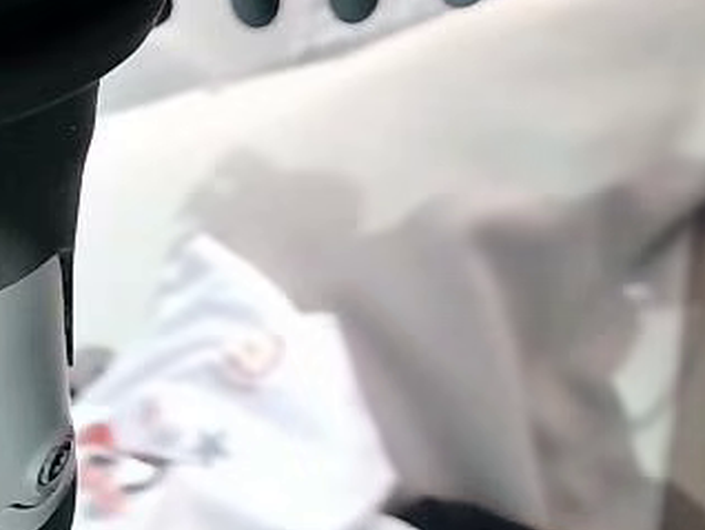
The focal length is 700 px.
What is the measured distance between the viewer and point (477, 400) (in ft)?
1.307

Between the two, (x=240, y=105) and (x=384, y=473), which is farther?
(x=240, y=105)

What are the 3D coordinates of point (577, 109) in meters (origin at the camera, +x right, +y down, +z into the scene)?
(0.132, -0.093, 0.426)

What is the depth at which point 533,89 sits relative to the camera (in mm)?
427

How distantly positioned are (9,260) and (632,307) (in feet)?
1.430

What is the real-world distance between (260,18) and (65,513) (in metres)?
0.126

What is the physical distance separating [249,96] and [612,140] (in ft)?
0.788

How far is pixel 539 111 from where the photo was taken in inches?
16.63

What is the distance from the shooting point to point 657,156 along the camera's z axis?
1.433 ft

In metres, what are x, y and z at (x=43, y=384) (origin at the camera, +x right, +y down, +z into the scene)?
(-0.034, 0.013, 0.075)

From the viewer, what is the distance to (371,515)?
361 mm

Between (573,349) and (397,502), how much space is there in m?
0.140

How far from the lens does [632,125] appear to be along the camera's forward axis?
0.432 meters

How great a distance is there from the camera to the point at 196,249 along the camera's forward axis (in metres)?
0.440

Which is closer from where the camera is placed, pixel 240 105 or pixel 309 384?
pixel 309 384

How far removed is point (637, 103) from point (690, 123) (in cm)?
3.6

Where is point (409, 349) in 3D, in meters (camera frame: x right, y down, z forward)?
(0.030, 0.044, 0.391)

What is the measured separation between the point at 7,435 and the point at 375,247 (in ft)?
1.084

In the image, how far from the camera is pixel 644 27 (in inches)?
17.58

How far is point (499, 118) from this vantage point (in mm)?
420
